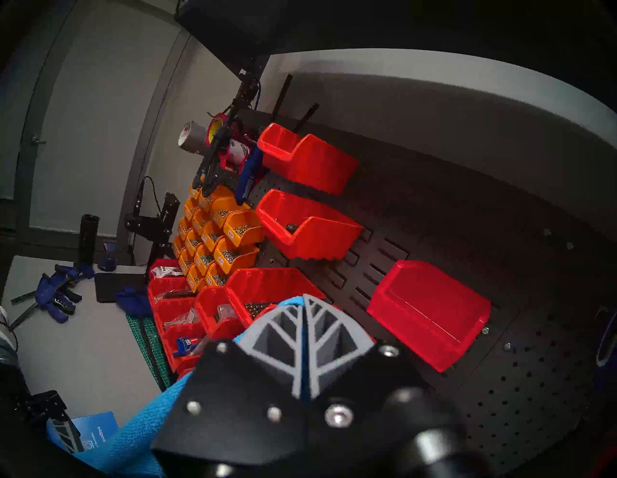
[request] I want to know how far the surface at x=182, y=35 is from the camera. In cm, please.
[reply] About 161 centimetres.
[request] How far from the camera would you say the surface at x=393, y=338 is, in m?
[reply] I'd say 0.36 metres.
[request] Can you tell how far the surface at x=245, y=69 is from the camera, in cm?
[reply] It's about 76 centimetres away.
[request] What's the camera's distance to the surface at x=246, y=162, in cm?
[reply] I'd estimate 50 centimetres.
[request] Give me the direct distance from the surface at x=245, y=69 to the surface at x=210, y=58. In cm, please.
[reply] Close to 85 centimetres.
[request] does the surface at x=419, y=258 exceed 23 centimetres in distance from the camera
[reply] Yep
